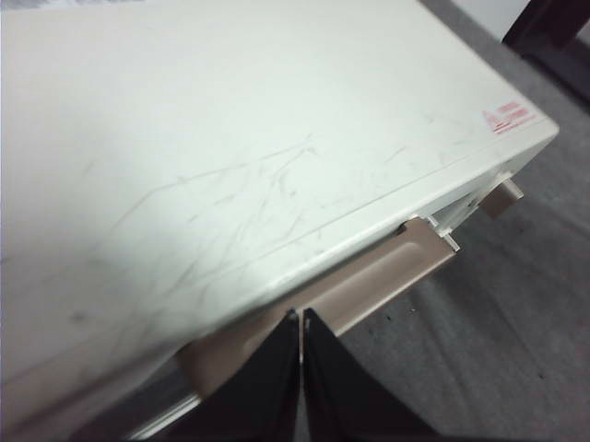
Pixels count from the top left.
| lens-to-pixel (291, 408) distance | 10.7 cm |
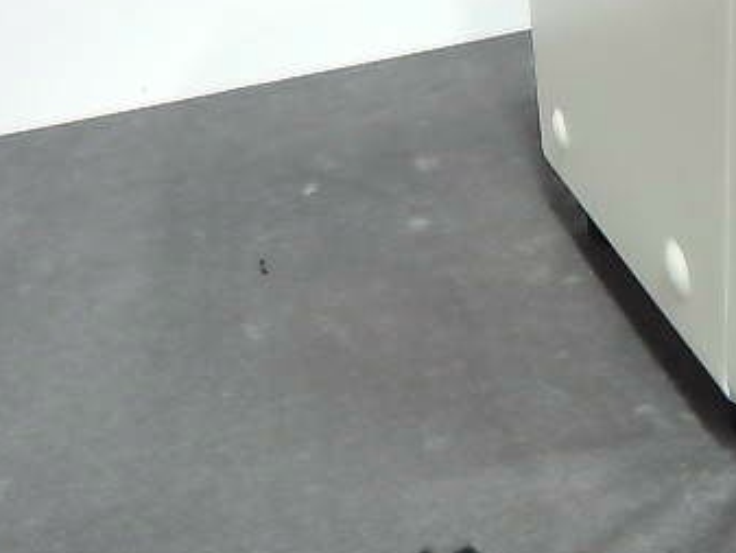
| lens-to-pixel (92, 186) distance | 59.1 cm |
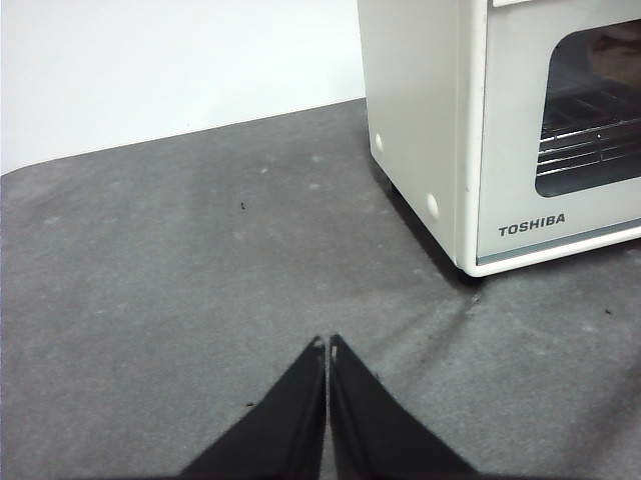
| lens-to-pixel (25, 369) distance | 30.1 cm |
